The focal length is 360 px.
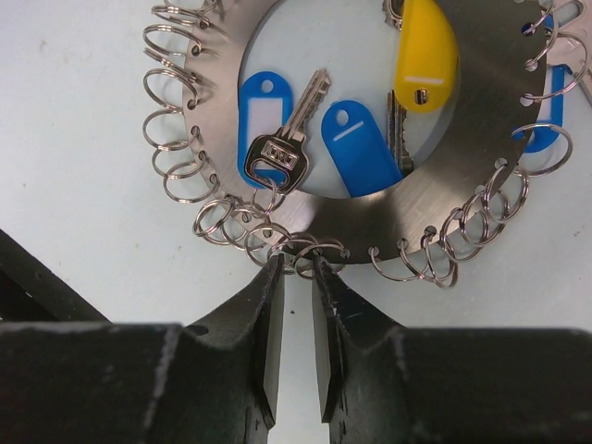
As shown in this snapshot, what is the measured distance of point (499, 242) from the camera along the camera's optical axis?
14.2 centimetres

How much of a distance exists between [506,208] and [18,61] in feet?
0.775

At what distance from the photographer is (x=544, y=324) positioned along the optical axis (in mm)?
142

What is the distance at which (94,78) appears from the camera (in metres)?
0.170

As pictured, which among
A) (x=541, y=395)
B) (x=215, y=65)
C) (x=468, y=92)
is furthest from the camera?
(x=215, y=65)

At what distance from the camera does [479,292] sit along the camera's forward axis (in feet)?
0.479

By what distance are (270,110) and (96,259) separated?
0.117 m

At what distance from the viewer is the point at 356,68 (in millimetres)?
144

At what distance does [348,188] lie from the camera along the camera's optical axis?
5.81 inches

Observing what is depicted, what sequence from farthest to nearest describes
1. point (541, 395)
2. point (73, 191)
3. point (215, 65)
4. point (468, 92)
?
point (73, 191), point (215, 65), point (468, 92), point (541, 395)

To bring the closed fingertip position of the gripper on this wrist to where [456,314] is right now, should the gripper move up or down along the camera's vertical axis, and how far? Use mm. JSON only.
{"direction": "down", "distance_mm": 21}

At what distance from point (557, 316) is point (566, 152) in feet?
0.210

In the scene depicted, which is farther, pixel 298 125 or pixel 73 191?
pixel 73 191

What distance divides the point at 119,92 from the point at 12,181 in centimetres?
8.0

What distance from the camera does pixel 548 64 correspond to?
5.14 inches

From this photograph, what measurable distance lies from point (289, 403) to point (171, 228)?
100mm

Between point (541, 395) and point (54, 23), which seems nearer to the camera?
point (541, 395)

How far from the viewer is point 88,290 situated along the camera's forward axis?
0.187m

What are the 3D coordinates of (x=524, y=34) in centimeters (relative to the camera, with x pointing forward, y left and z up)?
(12.4, -7.8, 6.5)

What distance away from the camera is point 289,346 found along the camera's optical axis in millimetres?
167

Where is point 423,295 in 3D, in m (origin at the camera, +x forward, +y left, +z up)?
(0.151, -0.051, -0.030)

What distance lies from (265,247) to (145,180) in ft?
0.219

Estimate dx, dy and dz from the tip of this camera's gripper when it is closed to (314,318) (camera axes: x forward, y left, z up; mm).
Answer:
(6, -7, -24)

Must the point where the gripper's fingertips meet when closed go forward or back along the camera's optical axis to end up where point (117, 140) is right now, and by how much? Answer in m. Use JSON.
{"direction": "forward", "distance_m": 0.022}

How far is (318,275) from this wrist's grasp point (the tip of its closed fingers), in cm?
2.8

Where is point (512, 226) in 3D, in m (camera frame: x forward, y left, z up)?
(0.141, -0.083, -0.001)

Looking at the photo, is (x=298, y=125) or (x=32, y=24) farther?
(x=32, y=24)
